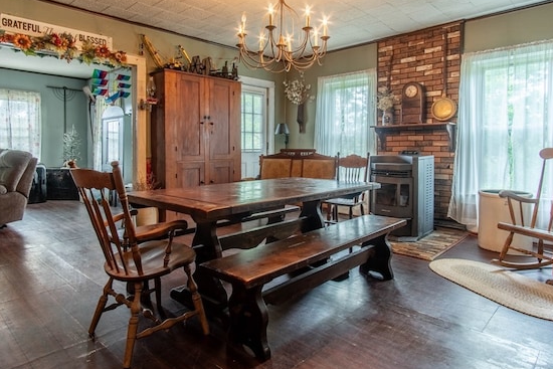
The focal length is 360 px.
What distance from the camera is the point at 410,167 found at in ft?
13.8

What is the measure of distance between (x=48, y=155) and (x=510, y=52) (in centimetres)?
882

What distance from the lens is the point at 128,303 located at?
184cm

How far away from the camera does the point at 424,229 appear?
439cm

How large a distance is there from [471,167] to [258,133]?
130 inches

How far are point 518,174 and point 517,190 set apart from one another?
0.64 ft

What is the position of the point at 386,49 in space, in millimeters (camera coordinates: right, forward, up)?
(1592, 5229, 1956)

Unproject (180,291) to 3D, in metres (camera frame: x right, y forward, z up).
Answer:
(-0.67, 2.50, -0.74)

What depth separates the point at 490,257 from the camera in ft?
11.7

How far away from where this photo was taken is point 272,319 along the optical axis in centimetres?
227

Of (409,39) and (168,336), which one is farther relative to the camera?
(409,39)

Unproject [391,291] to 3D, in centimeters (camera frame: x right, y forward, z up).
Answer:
(86, 274, -80)

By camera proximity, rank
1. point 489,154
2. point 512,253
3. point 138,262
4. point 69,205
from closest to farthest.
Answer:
point 138,262 → point 512,253 → point 489,154 → point 69,205

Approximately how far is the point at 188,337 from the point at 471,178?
13.1ft

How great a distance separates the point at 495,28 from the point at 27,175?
6.35m

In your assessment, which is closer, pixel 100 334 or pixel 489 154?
pixel 100 334

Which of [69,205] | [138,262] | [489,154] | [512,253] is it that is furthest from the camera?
[69,205]

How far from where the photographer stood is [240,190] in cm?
272

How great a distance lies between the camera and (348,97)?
5672 mm

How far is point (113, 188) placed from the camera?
163cm

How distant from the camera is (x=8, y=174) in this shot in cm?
477

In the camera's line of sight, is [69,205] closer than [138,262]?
No

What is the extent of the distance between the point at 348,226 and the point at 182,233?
1.28 meters
